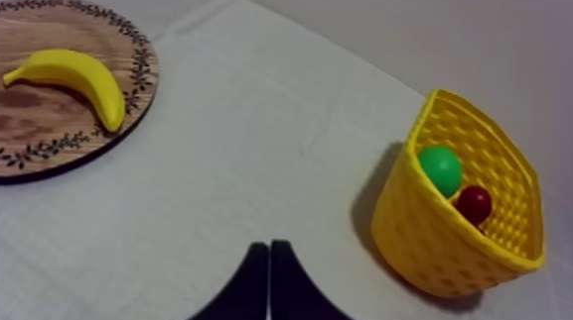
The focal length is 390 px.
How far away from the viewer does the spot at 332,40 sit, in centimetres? 61.5 cm
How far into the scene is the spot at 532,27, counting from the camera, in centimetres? 50.5 cm
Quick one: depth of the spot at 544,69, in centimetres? 53.4 cm
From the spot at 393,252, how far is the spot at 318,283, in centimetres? 8.0 cm
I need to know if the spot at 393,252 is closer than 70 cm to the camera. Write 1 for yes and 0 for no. 1
